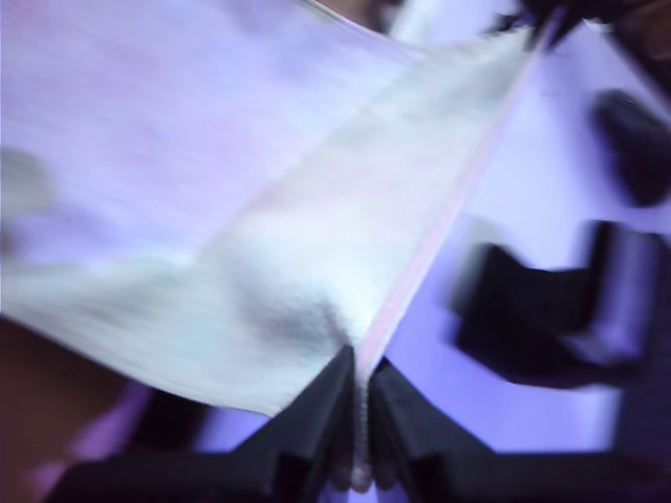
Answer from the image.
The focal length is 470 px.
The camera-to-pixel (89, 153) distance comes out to 23.6 cm.
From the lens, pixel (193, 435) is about 23.4 cm away.
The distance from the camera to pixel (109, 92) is 24.7 cm.
